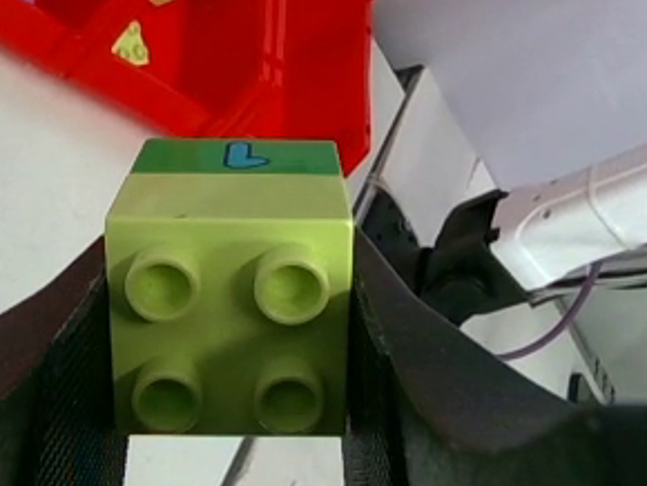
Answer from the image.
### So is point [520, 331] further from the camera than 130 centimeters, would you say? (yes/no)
no

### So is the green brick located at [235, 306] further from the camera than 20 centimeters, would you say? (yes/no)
no

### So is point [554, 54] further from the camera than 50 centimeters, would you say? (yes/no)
yes

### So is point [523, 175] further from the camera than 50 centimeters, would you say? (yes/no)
yes

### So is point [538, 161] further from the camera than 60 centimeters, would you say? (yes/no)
yes

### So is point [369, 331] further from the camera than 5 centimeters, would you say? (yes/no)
yes

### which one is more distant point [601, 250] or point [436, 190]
point [436, 190]

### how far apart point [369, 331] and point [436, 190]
78.7 centimeters

